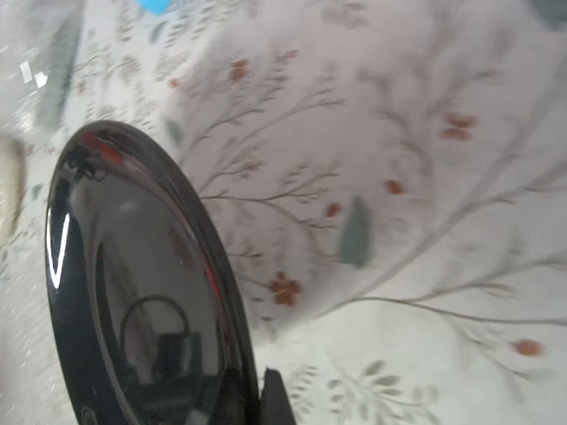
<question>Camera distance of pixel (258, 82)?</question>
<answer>0.200 meters from the camera.</answer>
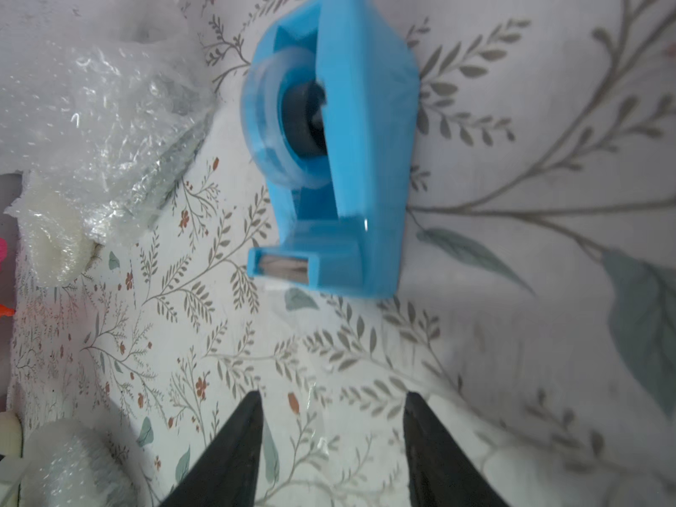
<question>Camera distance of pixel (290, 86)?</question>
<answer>0.093 meters from the camera.</answer>
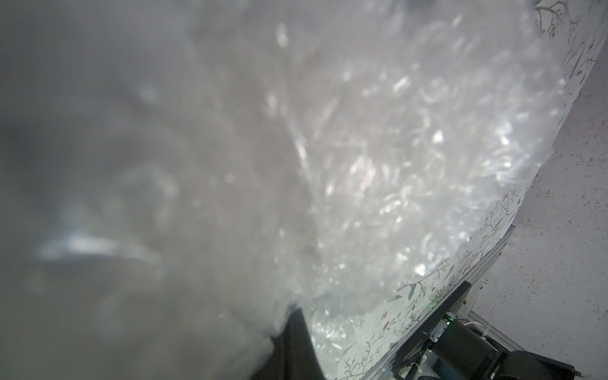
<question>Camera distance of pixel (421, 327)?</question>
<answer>0.296 meters from the camera.</answer>
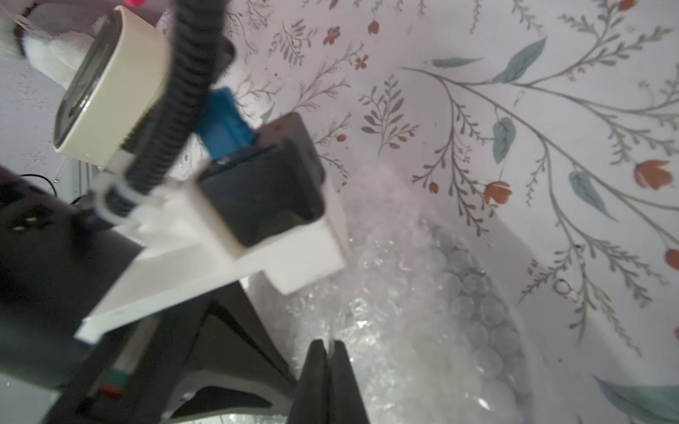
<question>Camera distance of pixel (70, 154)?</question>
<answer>0.368 meters from the camera.</answer>
